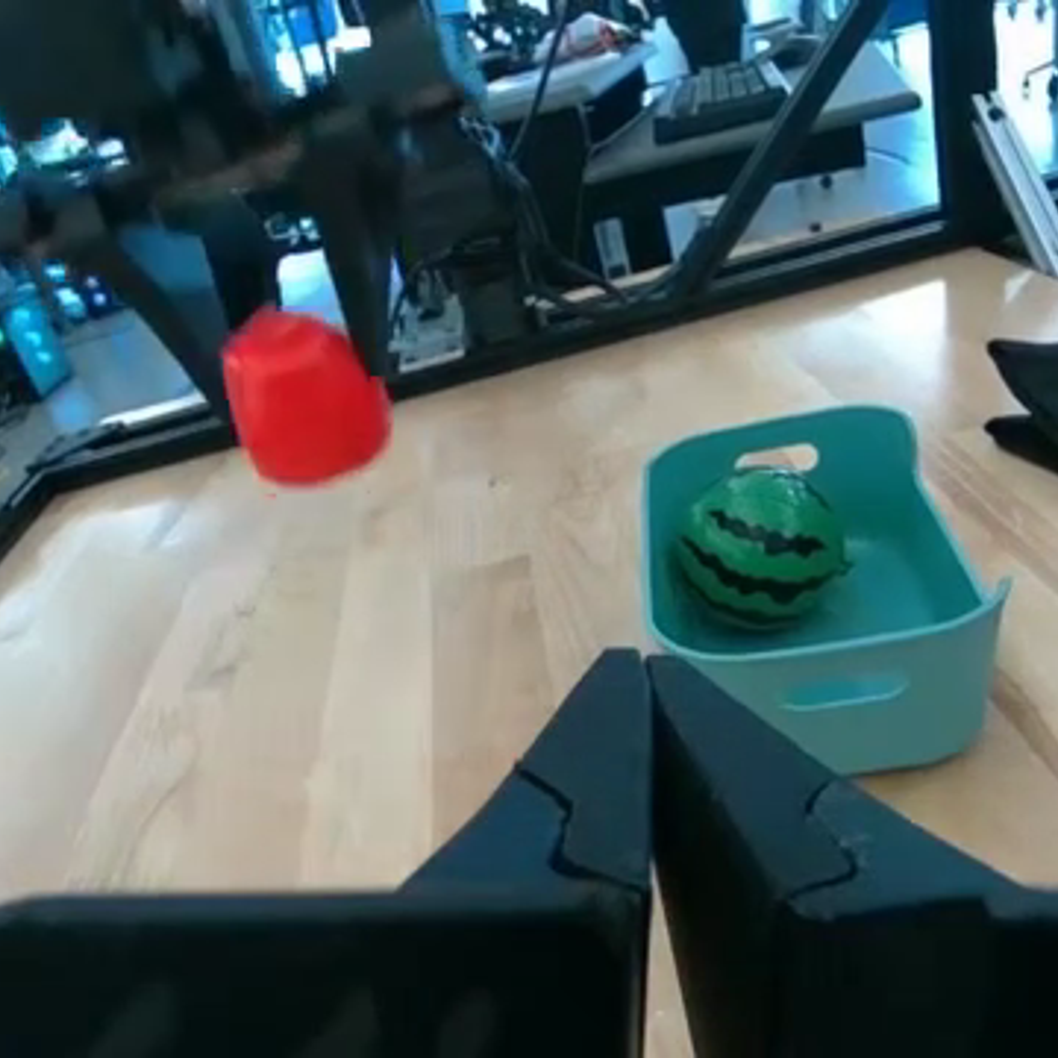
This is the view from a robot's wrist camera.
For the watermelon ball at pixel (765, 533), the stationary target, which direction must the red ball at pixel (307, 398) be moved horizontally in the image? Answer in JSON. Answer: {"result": "right"}
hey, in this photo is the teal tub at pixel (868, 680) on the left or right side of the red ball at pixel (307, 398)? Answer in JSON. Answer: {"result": "right"}
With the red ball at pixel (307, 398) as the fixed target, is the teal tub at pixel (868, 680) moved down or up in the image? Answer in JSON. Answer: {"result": "up"}
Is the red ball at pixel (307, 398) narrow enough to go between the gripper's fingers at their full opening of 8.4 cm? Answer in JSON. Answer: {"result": true}
